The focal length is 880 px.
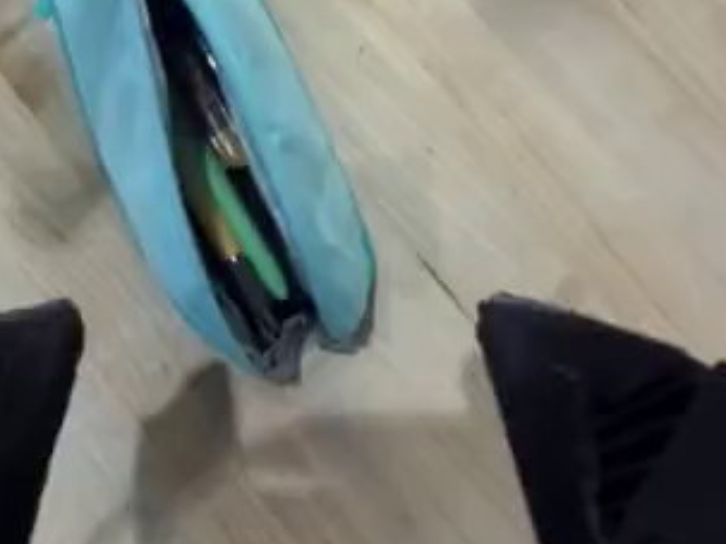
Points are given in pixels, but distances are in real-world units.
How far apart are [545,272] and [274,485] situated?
5.66 inches

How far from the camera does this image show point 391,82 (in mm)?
388

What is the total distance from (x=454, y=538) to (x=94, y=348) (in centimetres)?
16.7

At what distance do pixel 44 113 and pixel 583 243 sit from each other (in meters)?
0.24

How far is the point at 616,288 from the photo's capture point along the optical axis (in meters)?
0.38

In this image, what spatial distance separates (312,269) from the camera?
291 mm

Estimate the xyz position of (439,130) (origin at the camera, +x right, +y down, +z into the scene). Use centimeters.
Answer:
(3.2, -6.2, 38.6)

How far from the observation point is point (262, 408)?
36.3 cm

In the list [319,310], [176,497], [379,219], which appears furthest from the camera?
[379,219]

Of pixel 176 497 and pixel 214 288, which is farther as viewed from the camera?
pixel 176 497

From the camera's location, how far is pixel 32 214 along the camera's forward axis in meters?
0.37

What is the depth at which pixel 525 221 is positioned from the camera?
381mm

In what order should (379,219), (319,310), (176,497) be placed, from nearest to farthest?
(319,310)
(176,497)
(379,219)

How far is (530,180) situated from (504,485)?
0.13m

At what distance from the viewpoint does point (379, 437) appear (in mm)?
364

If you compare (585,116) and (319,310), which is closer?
(319,310)

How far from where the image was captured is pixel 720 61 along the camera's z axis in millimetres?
397

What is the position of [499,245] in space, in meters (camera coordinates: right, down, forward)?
(0.057, -0.011, 0.379)

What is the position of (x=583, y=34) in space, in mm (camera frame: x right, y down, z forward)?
(96, -105, 396)

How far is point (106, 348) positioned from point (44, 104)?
0.372 ft

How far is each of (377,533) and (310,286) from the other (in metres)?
0.12

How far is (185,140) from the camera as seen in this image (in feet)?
1.13
